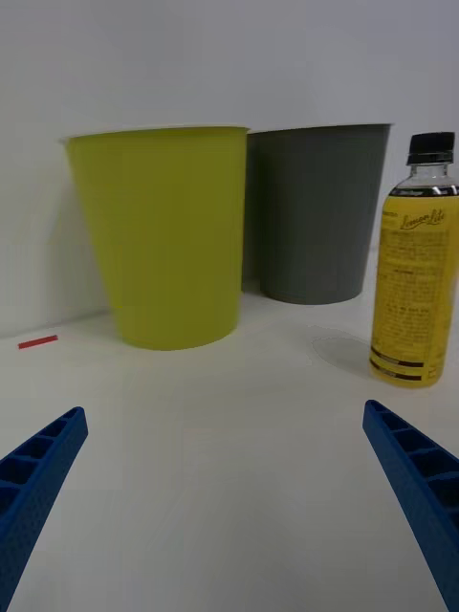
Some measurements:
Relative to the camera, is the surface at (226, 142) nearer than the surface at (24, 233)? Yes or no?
yes
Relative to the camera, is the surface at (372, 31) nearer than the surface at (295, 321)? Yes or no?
no
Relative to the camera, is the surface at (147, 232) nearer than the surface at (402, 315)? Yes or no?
no
